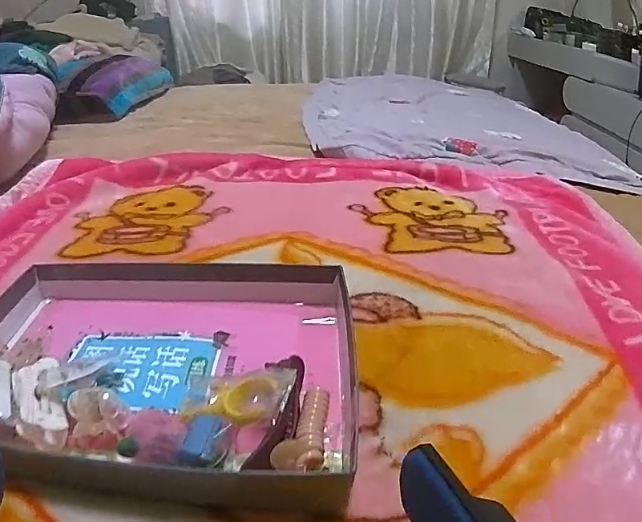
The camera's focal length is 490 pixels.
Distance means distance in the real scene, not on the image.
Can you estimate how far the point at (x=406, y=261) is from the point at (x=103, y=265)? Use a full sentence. The Euclidean distance from the point at (x=103, y=265) to the point at (x=406, y=261) measures 30.8 cm.
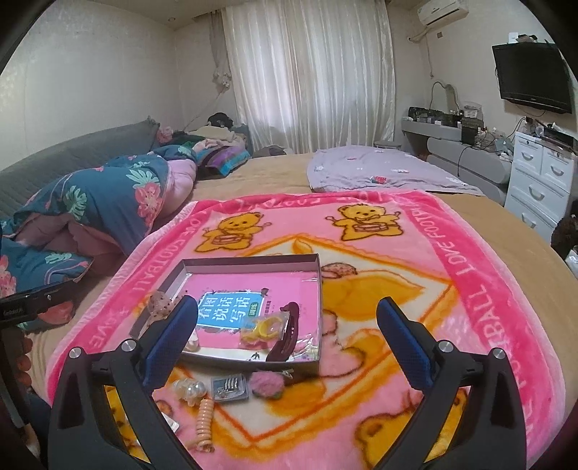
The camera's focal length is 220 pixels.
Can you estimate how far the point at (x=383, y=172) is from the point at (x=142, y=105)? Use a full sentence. The Euclidean distance from the point at (x=142, y=105) to the point at (x=383, y=172) measures 231.6 cm.
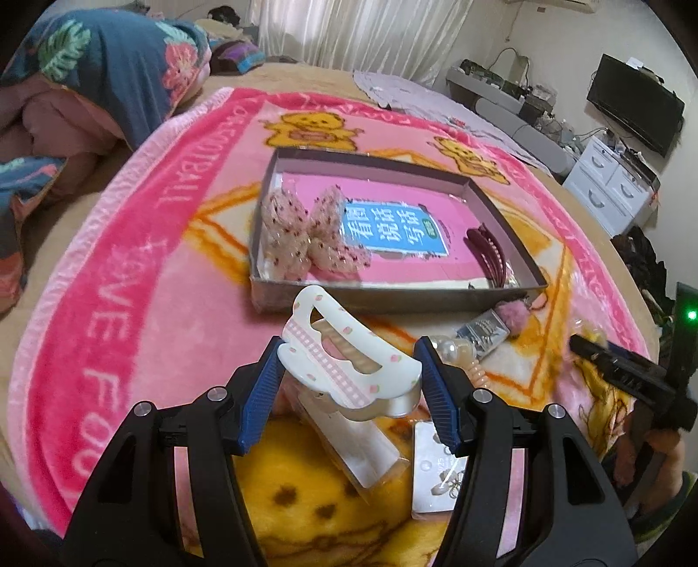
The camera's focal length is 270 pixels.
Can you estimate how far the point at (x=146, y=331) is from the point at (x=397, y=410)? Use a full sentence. The Euclidean distance from the point at (x=397, y=410) to the point at (x=146, y=331) measures 18.6 cm.
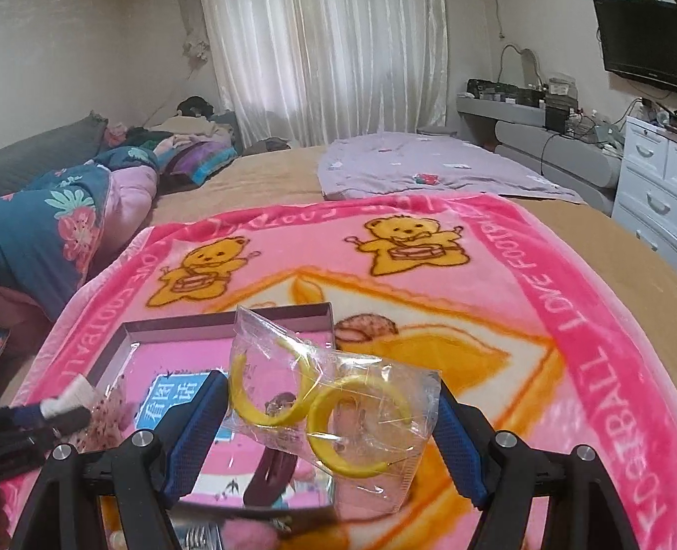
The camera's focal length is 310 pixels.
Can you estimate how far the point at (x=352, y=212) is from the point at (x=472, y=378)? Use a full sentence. The Euclidean distance from the point at (x=472, y=378) to the point at (x=352, y=212) measures 44.2 cm.
